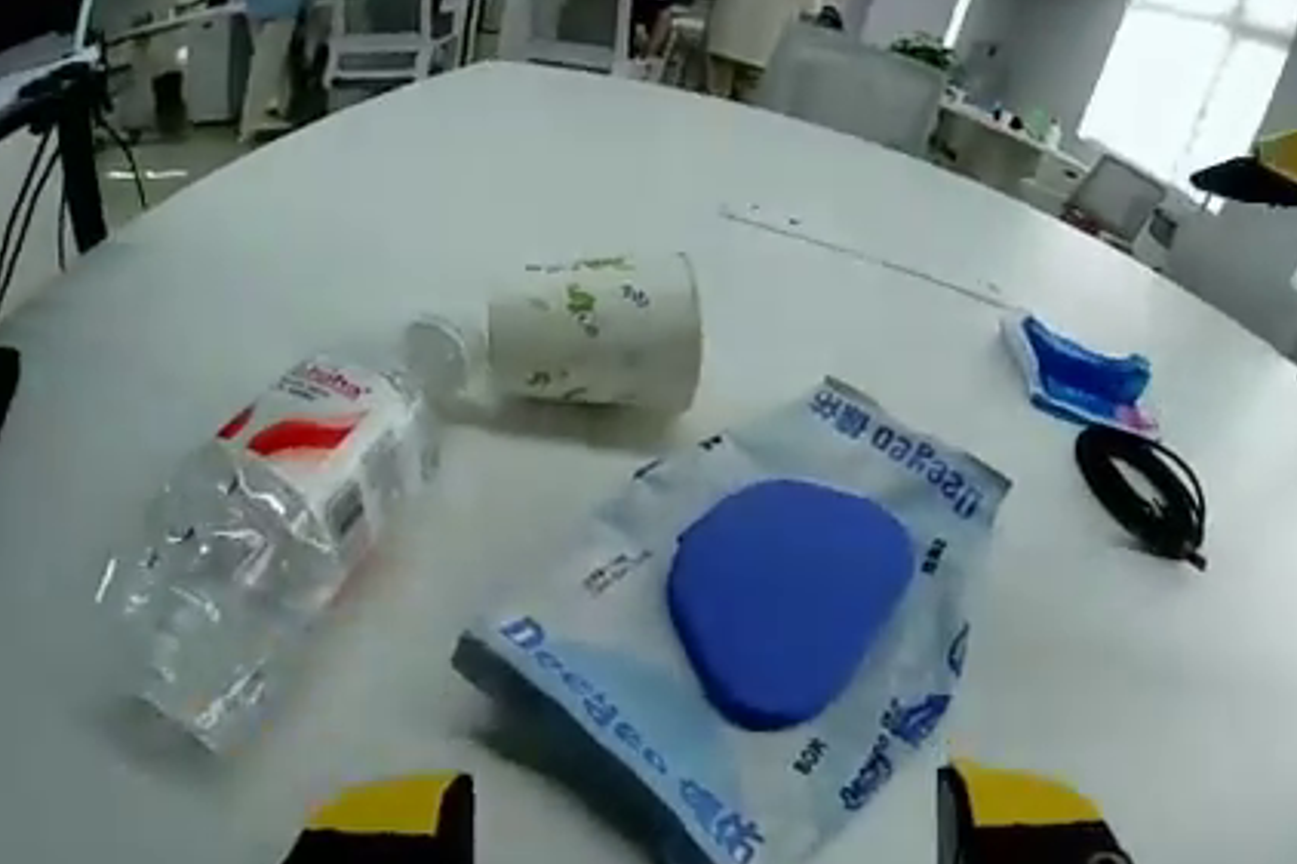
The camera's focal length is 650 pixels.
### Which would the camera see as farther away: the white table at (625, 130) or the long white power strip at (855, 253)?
white table

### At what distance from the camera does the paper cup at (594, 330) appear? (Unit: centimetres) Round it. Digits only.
23

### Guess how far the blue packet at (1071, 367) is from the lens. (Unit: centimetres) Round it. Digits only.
41

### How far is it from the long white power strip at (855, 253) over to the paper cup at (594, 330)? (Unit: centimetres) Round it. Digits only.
33

